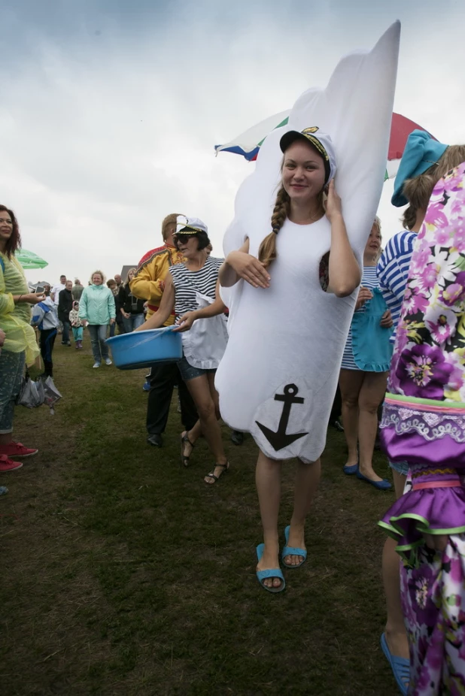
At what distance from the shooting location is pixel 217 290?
3180 millimetres

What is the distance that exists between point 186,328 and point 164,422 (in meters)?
1.46

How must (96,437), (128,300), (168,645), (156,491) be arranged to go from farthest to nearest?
(128,300) → (96,437) → (156,491) → (168,645)

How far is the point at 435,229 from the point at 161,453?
132 inches

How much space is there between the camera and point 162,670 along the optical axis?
1703 millimetres

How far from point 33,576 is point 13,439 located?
2.50 metres

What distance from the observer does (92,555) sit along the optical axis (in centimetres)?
245

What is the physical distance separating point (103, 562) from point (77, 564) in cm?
13

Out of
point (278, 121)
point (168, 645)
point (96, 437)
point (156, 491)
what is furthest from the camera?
point (278, 121)

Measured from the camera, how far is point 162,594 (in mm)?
2123

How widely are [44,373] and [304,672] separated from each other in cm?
685

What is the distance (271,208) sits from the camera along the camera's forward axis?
2.08 meters

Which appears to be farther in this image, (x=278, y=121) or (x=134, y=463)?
(x=278, y=121)

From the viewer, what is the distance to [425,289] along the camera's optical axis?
1056mm

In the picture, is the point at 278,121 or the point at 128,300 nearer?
the point at 278,121

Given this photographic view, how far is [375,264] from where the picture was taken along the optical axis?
3.67 m

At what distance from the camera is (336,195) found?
1901 millimetres

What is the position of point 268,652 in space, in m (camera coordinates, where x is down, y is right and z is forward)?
(1.18, 0.14, 1.79)

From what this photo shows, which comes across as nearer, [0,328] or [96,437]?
[0,328]

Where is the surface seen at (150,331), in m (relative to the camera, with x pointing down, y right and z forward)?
(-0.11, -0.54, 3.01)

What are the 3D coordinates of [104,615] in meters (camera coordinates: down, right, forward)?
(1.16, -0.56, 2.00)

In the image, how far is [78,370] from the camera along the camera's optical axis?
8.66 meters

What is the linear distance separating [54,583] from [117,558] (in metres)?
0.32
